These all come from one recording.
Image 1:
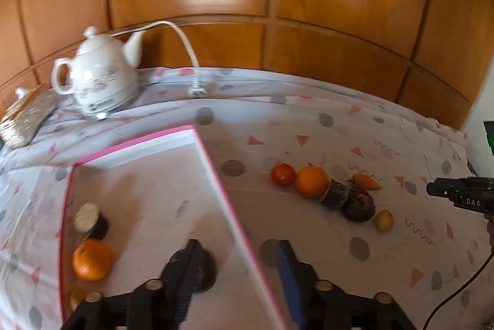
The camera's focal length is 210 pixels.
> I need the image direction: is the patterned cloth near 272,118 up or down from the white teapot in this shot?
down
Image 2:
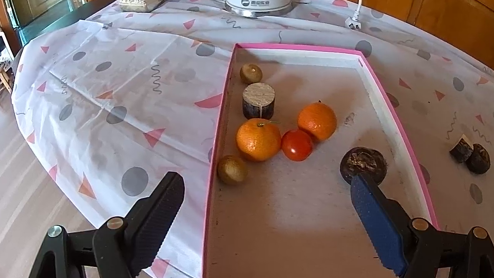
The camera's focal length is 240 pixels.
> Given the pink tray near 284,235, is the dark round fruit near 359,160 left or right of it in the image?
right
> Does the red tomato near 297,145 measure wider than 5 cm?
No
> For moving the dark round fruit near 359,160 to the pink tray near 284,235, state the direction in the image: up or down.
down
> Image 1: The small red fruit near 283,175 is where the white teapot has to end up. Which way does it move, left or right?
right
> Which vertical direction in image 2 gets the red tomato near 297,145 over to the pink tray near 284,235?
down
